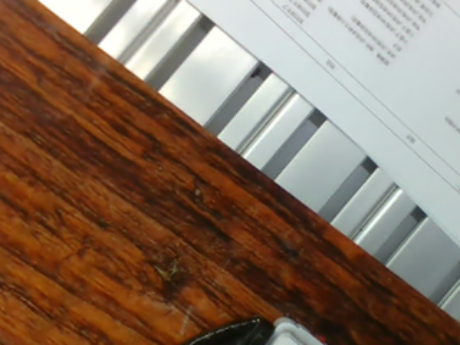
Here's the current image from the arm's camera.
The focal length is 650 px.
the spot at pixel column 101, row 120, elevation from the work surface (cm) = 0.0
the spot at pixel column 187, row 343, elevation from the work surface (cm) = 1.8
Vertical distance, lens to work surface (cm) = 36.0
